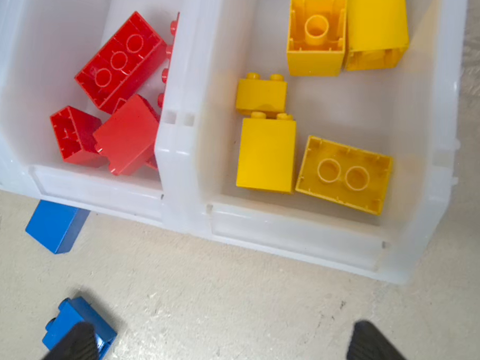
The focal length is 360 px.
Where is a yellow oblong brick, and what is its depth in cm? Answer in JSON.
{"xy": [344, 173], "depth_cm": 20.8}
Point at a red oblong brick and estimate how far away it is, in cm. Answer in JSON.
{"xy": [121, 62], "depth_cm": 25.9}
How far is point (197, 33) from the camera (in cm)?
18.1
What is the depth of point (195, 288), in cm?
24.2
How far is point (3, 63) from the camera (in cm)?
20.9
